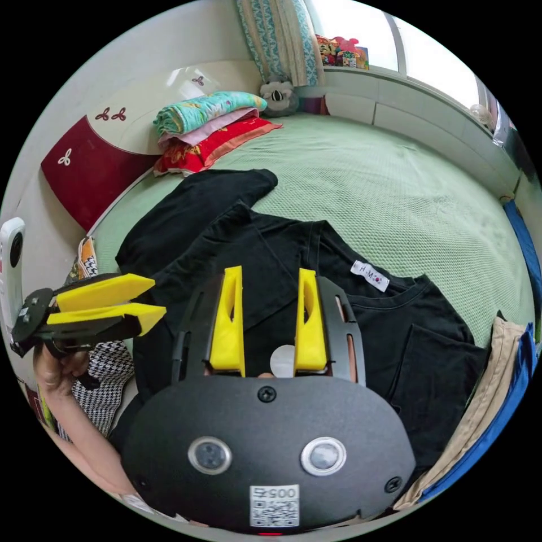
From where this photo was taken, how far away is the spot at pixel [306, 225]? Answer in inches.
9.5
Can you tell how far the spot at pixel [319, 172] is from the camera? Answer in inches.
13.4
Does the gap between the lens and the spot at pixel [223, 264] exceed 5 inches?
Yes
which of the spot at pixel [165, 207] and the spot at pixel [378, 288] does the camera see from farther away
spot at pixel [165, 207]
